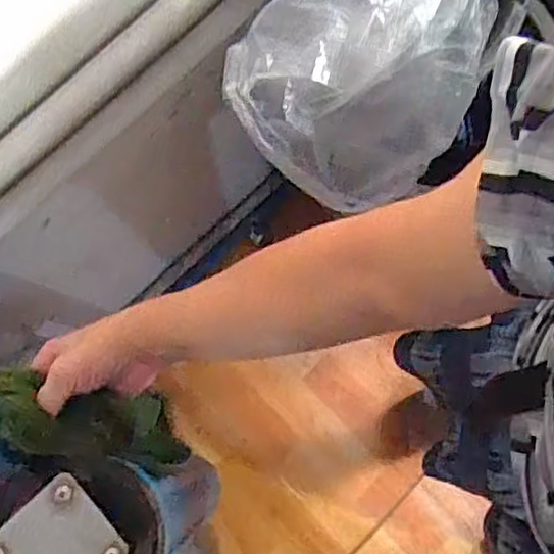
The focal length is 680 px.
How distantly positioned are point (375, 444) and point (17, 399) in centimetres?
97.9

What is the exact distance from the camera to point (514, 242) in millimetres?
292

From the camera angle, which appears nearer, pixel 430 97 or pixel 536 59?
pixel 536 59

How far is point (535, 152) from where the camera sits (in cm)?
26.1

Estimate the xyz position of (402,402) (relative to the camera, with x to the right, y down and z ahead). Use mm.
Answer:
(253, 243, 1388)

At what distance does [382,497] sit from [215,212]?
640 millimetres

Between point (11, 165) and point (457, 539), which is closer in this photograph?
point (11, 165)

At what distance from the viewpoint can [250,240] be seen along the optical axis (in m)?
1.42

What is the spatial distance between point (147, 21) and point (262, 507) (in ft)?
3.21

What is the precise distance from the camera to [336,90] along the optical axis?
57.8cm

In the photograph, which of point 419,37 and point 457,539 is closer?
point 419,37

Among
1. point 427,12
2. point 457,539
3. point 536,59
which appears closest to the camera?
point 536,59

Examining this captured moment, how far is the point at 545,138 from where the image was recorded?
255mm

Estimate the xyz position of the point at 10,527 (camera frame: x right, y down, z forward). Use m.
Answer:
(-0.184, 0.171, 0.514)

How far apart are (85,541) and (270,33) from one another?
41.3 cm

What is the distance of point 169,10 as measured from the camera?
663mm

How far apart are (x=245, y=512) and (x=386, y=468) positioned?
0.928ft

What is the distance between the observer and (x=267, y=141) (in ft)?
1.89

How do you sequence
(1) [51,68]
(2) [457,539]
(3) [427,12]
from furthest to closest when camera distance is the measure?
1. (2) [457,539]
2. (1) [51,68]
3. (3) [427,12]

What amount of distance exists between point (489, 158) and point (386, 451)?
1167 mm

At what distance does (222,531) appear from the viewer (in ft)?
4.38

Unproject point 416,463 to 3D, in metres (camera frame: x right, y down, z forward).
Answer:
(0.279, 0.361, 1.385)

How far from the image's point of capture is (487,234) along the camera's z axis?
0.30 meters
